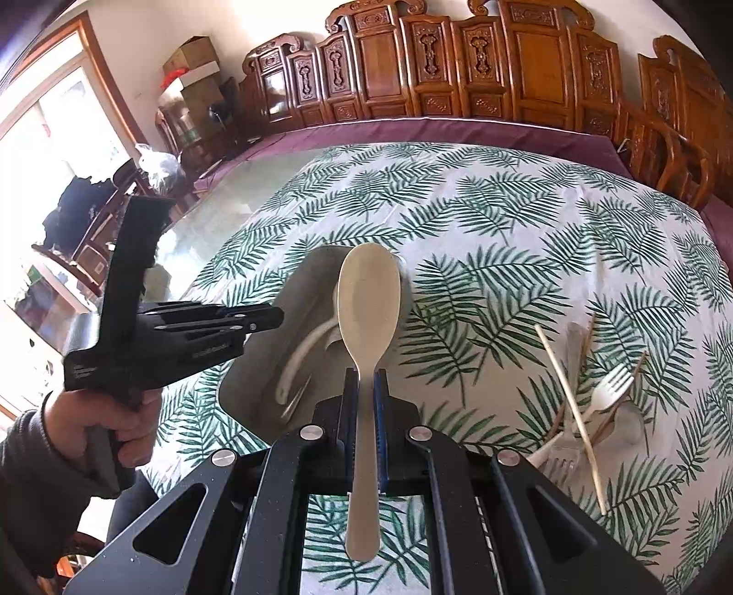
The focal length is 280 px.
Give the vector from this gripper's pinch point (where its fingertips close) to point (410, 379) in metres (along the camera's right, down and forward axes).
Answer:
(0.041, 0.028, 0.124)

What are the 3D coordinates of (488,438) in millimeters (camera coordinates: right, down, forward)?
(103, 107, 201)

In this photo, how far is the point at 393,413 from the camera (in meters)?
0.09

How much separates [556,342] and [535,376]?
0.04 meters

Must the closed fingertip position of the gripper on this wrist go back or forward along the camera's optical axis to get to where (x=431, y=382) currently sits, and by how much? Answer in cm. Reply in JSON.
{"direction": "forward", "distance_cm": 11.6}

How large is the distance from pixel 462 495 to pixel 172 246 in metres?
0.80

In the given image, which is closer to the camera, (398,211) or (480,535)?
(480,535)

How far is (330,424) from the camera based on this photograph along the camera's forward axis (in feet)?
0.28

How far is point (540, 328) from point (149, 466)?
0.49 meters

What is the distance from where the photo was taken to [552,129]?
72.6 cm

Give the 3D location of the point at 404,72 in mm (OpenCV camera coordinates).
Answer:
(175, -1044, 910)

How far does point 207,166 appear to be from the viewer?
1.39 metres

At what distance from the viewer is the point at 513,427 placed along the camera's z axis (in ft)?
0.66

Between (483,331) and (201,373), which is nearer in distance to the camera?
(483,331)

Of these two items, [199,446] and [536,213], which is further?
[536,213]

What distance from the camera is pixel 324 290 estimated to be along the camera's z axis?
33.5 cm

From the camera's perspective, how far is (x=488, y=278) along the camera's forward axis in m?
0.29

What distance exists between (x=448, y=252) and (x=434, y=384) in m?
0.17

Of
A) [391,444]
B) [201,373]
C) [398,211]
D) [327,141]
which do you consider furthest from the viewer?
[327,141]

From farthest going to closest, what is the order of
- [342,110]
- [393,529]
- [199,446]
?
[342,110]
[199,446]
[393,529]

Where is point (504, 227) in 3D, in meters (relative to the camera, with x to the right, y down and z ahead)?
(0.188, -0.110, 0.336)

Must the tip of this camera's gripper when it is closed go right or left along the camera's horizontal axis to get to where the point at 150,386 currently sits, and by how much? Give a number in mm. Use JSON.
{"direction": "left", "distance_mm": 120}

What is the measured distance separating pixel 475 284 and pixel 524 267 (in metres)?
0.07

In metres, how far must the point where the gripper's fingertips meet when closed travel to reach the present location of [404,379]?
0.13

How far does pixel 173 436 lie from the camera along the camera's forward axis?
272 mm

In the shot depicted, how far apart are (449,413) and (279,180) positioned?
63.5 cm

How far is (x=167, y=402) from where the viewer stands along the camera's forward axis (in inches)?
12.09
